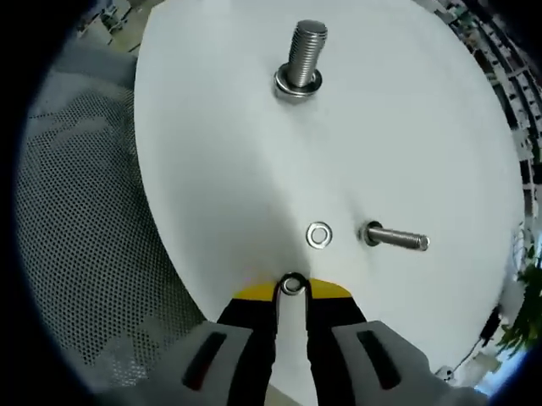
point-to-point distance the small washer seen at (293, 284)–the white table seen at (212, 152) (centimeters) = 11.5
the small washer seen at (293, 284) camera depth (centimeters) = 12.1
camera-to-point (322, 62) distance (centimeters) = 13.7
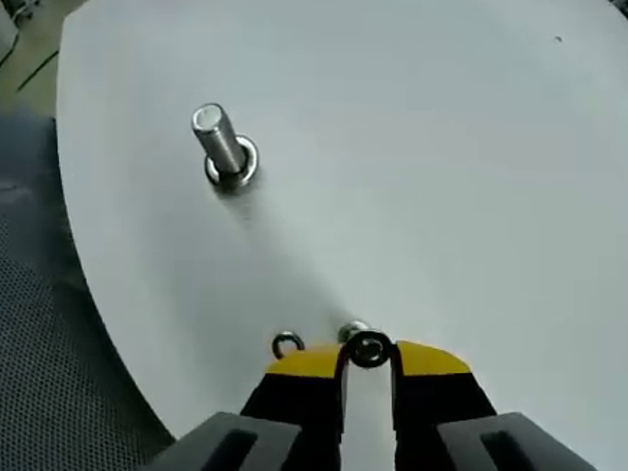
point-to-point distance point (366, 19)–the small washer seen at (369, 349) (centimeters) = 28.4
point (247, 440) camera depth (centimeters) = 5.7
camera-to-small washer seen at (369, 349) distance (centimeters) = 11.8
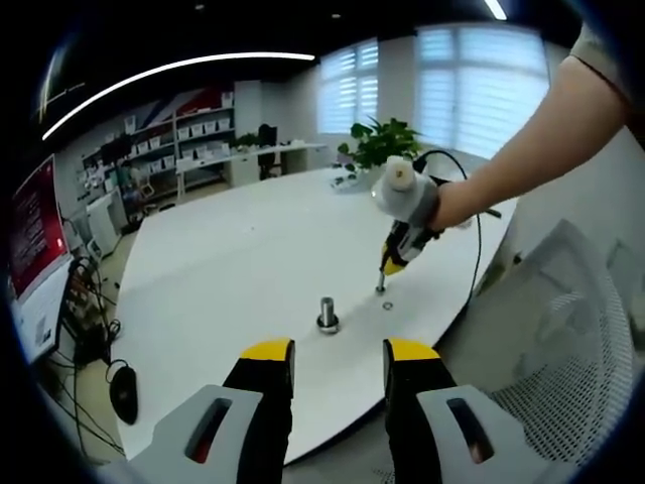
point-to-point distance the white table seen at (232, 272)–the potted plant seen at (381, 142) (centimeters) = 82.2
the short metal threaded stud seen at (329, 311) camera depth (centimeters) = 31.2
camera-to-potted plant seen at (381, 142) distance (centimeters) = 88.6
